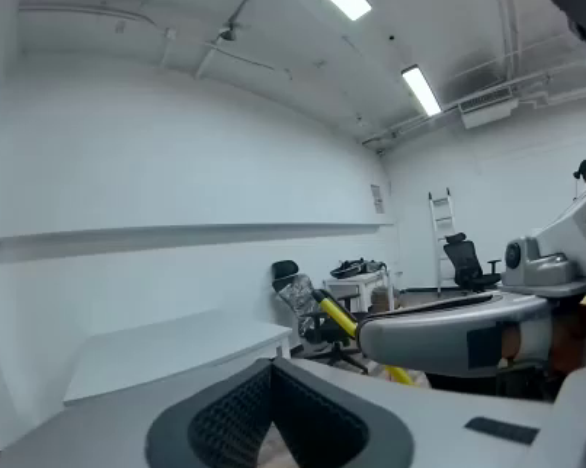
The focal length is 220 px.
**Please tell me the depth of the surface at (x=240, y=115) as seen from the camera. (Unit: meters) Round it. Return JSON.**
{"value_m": 2.19}

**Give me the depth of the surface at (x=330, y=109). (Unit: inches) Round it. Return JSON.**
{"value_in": 120}

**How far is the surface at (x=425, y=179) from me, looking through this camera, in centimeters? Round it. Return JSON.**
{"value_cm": 400}

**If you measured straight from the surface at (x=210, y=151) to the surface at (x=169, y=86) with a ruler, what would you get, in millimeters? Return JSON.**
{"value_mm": 780}

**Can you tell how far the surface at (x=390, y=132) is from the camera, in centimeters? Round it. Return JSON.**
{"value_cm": 357}

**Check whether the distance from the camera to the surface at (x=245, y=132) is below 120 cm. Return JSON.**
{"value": false}

